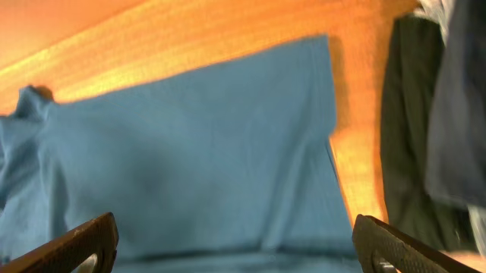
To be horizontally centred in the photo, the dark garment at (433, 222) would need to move left.
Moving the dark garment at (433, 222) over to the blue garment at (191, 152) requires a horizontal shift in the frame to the left.
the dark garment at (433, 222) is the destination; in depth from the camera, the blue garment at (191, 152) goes closer
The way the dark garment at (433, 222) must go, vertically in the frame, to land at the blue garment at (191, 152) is up.
